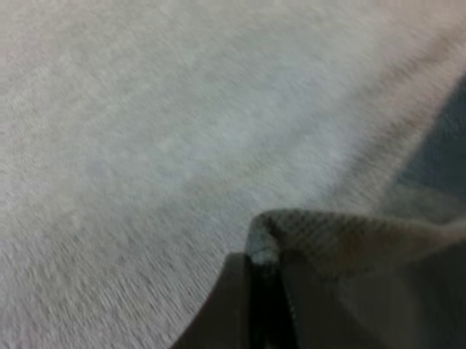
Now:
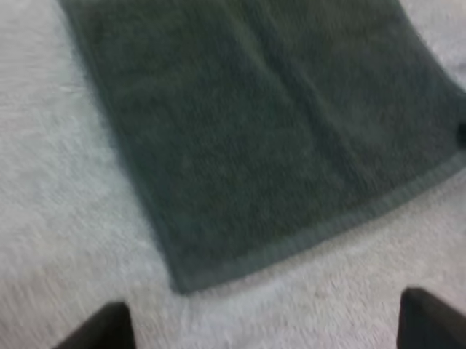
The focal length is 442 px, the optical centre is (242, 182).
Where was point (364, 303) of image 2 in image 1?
out of view
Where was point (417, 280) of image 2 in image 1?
out of view
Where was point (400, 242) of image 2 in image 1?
out of view
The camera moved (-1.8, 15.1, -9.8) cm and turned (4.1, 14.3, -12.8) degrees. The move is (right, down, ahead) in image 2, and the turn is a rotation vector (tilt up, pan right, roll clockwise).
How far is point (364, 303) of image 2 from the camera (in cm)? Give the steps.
Same point in image 1: out of view, so can't triangulate
Depth ≈ 31.3 cm
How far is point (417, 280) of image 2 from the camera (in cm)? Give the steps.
Same point in image 1: out of view, so can't triangulate
Depth ≈ 33.3 cm
